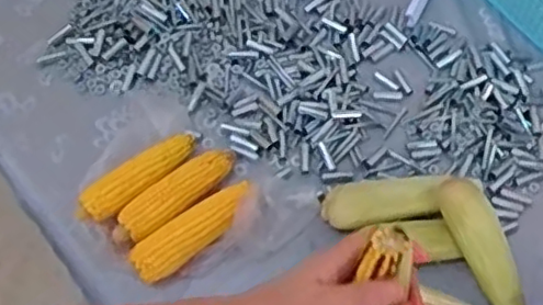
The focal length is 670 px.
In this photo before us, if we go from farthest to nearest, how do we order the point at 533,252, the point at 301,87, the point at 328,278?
the point at 301,87
the point at 533,252
the point at 328,278

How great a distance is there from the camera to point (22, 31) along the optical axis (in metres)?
0.918

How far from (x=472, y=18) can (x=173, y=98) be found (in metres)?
0.448

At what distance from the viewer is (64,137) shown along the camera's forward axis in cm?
85.9

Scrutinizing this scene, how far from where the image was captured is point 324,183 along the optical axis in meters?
0.829

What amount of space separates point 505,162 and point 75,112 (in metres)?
0.554

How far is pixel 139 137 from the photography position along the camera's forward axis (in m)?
0.843

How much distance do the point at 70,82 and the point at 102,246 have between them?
238mm

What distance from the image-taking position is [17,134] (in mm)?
859

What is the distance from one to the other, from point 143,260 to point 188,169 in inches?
4.92

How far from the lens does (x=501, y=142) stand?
85.0cm

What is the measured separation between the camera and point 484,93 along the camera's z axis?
0.883 m

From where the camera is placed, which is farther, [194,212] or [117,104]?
[117,104]

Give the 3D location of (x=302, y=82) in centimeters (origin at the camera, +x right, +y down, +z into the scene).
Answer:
(4.1, -9.2, 88.6)

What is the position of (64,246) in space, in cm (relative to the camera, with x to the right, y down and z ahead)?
(-24.9, 11.3, 80.8)

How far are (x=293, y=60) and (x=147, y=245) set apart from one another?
326mm

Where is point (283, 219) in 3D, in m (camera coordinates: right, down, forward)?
(0.014, 0.079, 0.786)

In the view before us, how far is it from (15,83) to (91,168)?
0.189 m

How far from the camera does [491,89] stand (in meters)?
0.887

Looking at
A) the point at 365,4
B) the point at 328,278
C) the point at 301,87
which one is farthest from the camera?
the point at 365,4

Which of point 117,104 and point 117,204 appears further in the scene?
point 117,104

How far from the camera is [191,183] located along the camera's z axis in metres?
0.787

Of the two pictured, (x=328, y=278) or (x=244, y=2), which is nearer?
(x=328, y=278)
